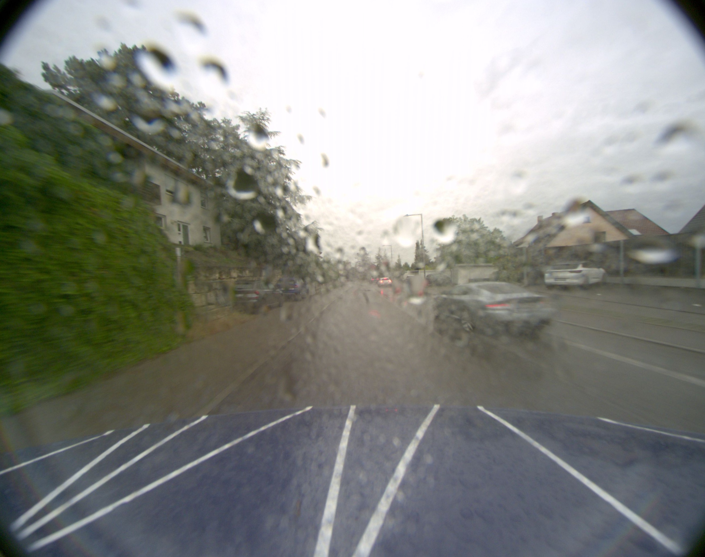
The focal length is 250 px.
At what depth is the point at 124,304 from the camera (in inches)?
190

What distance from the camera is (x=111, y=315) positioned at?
14.8 feet

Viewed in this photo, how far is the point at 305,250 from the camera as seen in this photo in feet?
76.3

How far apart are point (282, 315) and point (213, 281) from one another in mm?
3797

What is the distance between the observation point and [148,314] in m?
5.45

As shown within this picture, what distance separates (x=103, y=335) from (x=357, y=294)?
20011mm

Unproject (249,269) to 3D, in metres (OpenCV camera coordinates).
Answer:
(-6.84, -0.78, 16.29)

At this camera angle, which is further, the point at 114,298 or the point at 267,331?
the point at 267,331

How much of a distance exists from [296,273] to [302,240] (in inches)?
130

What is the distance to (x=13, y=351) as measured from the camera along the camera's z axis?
10.3 ft

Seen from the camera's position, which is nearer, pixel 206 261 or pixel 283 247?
pixel 206 261

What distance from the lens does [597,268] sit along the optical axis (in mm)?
14571

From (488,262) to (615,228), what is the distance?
45.1ft

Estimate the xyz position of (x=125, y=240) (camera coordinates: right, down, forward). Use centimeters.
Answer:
(-499, -89, 540)

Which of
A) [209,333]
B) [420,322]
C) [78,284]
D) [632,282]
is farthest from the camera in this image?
[632,282]

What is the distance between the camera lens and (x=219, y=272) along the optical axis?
12510mm

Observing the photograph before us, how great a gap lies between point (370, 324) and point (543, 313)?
5290mm

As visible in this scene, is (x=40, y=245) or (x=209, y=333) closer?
(x=40, y=245)

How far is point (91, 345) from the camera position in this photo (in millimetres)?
4049

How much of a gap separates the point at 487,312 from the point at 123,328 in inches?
286

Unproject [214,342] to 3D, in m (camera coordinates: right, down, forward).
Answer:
(-3.75, 1.63, 6.64)

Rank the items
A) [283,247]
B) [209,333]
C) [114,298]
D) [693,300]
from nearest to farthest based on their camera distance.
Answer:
1. [114,298]
2. [209,333]
3. [693,300]
4. [283,247]

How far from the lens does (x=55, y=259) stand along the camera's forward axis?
3.92 m
